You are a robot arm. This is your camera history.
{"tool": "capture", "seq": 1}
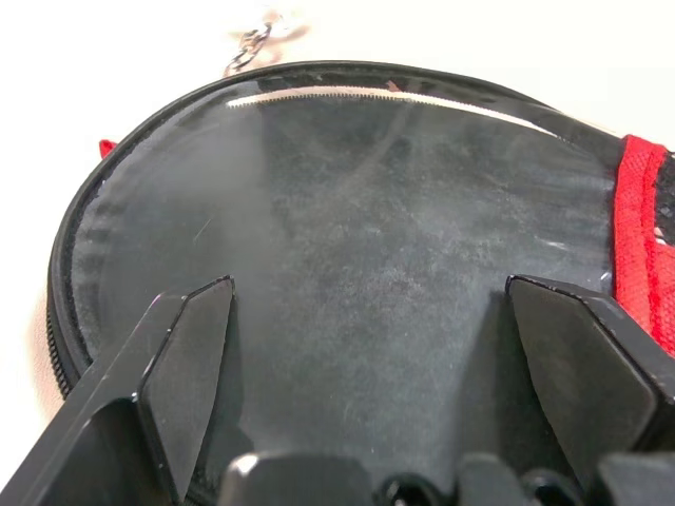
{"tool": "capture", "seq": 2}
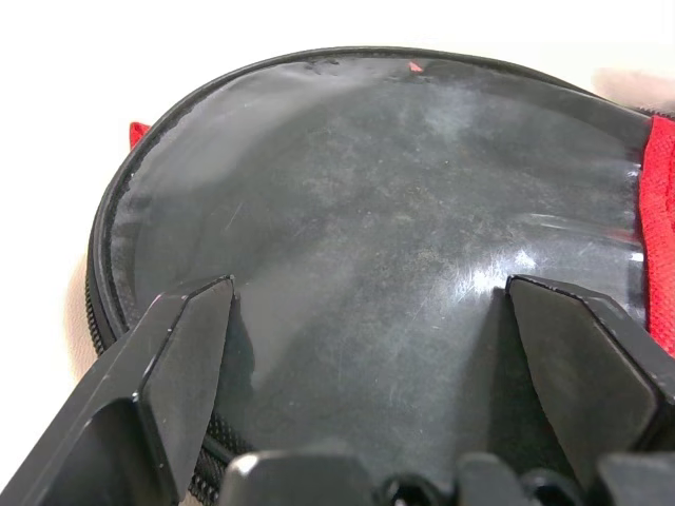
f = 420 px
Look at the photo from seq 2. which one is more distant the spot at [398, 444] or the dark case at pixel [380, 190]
The dark case at pixel [380, 190] is farther.
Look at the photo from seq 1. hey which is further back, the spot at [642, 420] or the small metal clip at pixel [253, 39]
Looks like the small metal clip at pixel [253, 39].
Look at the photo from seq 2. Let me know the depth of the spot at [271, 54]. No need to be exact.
I'd say 7 inches.
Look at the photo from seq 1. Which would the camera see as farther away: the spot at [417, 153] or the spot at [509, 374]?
The spot at [417, 153] is the farther one.
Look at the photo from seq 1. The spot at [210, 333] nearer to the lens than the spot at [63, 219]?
yes
